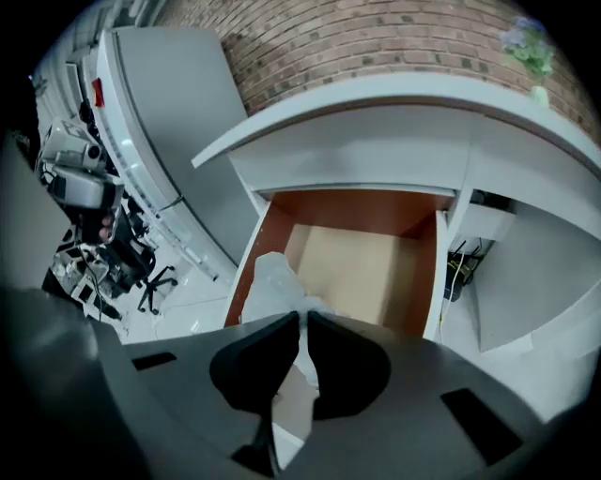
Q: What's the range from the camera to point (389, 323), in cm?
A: 22 centimeters
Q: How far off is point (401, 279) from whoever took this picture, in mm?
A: 236 millimeters
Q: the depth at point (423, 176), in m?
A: 0.10 meters
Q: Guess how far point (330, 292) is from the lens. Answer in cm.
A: 30 centimeters
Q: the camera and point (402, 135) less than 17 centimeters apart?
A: yes
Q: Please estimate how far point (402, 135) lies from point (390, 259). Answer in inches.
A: 9 inches
